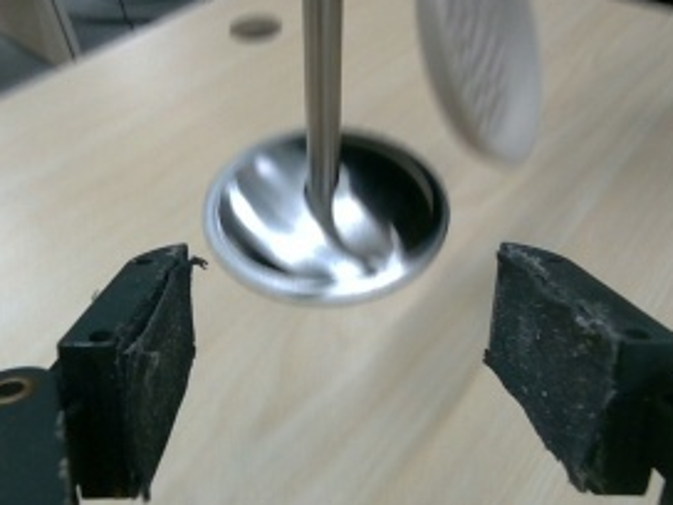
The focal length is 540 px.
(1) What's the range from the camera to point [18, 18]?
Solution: The distance from the camera to point [18, 18] is 1.749 meters.
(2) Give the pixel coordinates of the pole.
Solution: [325, 68]
